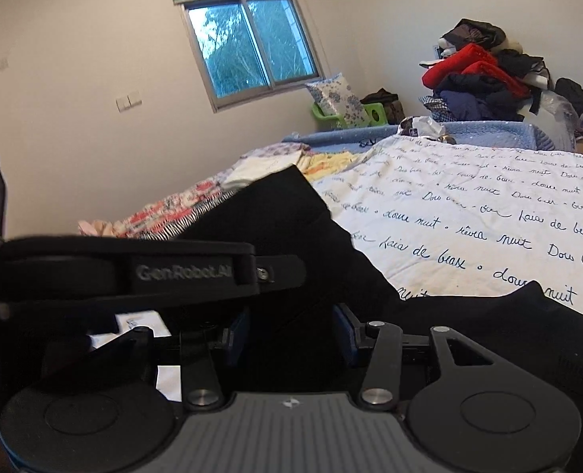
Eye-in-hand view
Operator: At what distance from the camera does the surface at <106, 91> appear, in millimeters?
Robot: 1701
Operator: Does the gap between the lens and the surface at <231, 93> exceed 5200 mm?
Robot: no
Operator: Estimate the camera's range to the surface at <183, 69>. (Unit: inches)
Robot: 78.9
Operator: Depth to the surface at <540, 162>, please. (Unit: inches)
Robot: 18.0
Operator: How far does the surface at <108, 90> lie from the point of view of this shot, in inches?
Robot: 67.2
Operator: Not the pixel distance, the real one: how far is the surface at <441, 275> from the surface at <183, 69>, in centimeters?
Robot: 242.7
